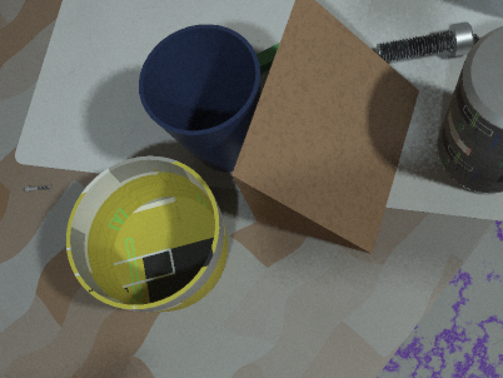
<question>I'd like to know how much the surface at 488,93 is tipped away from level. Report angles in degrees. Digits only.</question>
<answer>0</answer>
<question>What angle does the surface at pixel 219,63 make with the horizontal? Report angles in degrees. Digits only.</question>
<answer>82</answer>
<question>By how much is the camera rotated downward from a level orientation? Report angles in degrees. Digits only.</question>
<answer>68</answer>
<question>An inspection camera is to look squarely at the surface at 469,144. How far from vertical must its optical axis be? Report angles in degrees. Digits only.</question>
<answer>90</answer>
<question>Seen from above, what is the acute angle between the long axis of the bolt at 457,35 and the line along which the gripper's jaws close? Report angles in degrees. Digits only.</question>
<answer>6</answer>
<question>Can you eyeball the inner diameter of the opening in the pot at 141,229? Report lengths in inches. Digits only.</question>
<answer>4.0</answer>
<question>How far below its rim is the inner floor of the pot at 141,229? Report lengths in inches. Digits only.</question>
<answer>2.4</answer>
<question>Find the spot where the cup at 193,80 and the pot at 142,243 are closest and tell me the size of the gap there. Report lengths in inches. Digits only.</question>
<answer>0.5</answer>
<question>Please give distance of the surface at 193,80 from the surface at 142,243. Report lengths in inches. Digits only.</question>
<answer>5.2</answer>
